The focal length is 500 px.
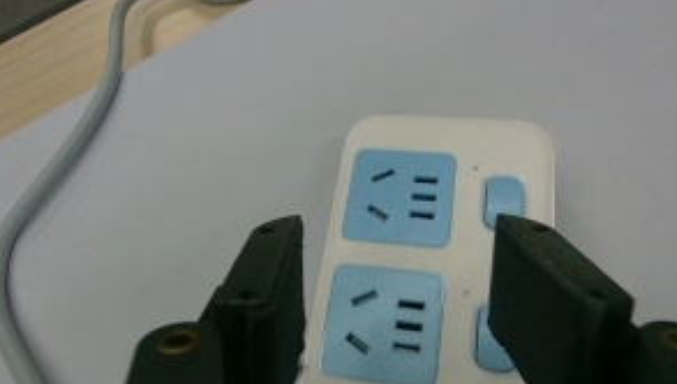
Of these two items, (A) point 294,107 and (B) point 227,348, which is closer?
(B) point 227,348

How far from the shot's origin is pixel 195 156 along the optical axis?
224 mm

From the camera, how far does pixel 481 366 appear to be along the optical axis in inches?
5.29

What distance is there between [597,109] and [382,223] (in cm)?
10.8

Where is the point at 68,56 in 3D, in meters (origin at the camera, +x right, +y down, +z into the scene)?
(-0.156, -0.078, 0.300)

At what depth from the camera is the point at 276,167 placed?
214 mm

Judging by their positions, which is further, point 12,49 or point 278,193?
point 12,49

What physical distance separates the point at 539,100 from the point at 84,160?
203 mm

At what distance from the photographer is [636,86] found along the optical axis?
7.92 inches

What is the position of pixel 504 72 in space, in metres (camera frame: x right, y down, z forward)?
(0.072, -0.051, 0.215)

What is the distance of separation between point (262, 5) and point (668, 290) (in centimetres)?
21.9

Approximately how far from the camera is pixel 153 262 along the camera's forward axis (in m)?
0.204

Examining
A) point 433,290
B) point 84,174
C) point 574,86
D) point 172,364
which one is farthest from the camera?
point 84,174

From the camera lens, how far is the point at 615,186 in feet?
0.603

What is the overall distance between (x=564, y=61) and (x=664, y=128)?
0.048m

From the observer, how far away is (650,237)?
0.173m

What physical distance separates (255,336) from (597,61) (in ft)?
0.655

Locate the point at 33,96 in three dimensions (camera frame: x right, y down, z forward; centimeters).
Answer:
(-17.2, -5.4, 29.2)

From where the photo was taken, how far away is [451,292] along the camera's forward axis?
146mm

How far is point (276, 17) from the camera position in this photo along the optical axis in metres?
0.254

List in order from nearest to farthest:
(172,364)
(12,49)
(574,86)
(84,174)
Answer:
(172,364)
(574,86)
(84,174)
(12,49)

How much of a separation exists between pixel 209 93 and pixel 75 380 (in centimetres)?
13.3

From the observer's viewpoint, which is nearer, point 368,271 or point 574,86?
point 368,271
